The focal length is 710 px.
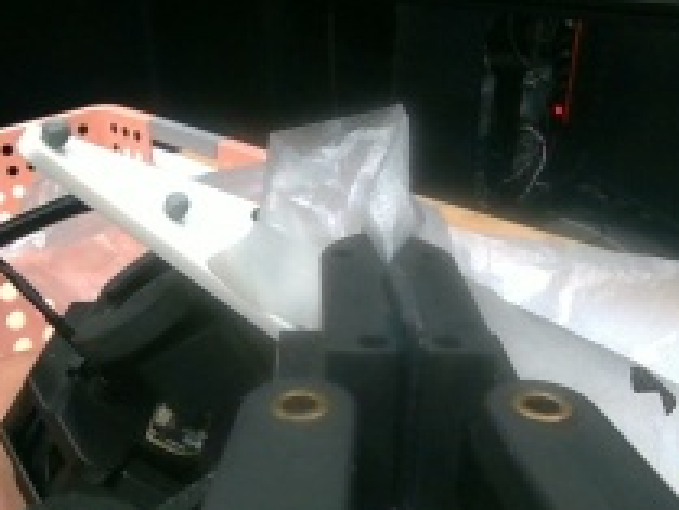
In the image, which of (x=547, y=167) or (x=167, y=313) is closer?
(x=167, y=313)

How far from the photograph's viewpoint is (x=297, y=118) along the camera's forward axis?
1534mm

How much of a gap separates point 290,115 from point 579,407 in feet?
4.87

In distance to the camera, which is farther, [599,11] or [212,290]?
[599,11]

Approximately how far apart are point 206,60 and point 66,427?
1320 millimetres

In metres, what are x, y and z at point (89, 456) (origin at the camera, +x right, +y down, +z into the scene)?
(-0.057, 0.046, 0.157)

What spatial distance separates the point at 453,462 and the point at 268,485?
31 millimetres

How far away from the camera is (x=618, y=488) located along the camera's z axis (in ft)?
0.20

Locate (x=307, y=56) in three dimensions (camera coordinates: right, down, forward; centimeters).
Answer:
(-6.9, -41.6, 149.6)

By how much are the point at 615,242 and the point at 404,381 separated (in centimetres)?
182.7

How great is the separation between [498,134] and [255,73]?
0.77m

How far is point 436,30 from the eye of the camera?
1.64 m

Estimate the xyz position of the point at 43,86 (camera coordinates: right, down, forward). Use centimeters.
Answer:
(-48.5, -27.6, 115.0)

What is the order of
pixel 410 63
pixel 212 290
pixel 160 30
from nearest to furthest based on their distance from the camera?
pixel 212 290, pixel 160 30, pixel 410 63

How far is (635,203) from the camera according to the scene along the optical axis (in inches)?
73.32

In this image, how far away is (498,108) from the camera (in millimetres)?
1917

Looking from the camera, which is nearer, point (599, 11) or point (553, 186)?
point (599, 11)

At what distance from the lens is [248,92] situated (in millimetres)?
1479

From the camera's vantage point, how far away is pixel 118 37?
4.074ft

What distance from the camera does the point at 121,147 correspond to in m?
0.53

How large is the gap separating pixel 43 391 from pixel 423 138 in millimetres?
1636

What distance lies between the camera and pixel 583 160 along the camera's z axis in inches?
76.95

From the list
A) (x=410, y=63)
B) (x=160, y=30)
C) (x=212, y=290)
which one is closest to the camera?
(x=212, y=290)
